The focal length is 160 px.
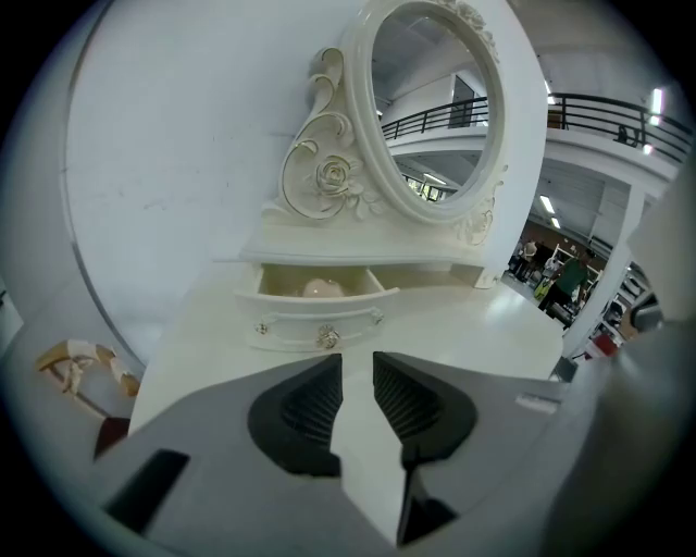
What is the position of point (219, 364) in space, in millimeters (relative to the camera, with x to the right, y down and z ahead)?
(-142, 94, 136)

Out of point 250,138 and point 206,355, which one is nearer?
point 206,355

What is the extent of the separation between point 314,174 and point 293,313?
0.762 feet

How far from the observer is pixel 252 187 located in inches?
10.42

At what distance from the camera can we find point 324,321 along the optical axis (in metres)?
0.161

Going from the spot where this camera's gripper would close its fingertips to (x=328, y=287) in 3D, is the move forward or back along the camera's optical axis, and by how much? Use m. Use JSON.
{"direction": "forward", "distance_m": 0.103}

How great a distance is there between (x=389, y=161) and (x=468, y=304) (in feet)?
1.235

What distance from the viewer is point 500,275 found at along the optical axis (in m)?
0.462

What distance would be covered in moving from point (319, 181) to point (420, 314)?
0.979 feet

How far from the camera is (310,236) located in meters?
0.258

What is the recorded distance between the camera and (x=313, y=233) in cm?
27.6

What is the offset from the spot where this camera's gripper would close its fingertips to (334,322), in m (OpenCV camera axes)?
(-0.025, -0.006, 0.057)

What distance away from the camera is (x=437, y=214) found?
37.1cm

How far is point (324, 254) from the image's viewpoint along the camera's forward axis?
0.198 metres

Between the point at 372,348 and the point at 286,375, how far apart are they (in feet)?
0.502

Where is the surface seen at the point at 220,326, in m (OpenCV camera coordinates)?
(-0.170, 0.064, 0.175)

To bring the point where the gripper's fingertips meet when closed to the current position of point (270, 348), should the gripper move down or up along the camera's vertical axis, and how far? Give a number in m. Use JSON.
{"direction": "down", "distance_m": 0.029}

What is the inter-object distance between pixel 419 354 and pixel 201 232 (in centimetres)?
46.6

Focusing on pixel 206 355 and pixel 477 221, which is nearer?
pixel 206 355

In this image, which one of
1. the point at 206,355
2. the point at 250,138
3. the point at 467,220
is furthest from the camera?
the point at 467,220

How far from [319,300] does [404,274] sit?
32.2 centimetres

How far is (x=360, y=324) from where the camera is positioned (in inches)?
7.28

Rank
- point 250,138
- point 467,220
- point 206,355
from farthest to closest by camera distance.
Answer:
point 467,220 > point 250,138 > point 206,355

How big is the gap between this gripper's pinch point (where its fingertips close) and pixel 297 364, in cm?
4.6

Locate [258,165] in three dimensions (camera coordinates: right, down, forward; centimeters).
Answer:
(-17.5, -21.0, 25.0)

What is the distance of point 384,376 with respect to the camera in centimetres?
8.8

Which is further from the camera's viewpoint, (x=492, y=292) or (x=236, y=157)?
(x=492, y=292)
